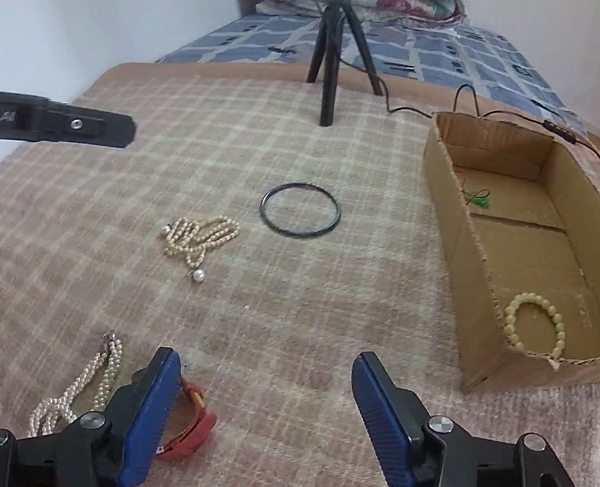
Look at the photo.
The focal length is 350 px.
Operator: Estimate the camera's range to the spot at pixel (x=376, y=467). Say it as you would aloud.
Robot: Six inches.
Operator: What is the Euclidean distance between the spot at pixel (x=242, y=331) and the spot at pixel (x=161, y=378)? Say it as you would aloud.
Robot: Five inches.
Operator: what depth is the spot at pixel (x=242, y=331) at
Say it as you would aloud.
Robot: Nine inches.
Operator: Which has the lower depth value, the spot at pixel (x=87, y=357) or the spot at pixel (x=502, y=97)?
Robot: The spot at pixel (x=87, y=357).
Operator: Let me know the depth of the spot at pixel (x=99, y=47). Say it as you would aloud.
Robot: Twenty-one inches.
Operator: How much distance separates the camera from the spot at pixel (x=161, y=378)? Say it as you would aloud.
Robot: Three inches.
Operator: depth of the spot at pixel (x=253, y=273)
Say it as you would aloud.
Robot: Ten inches.
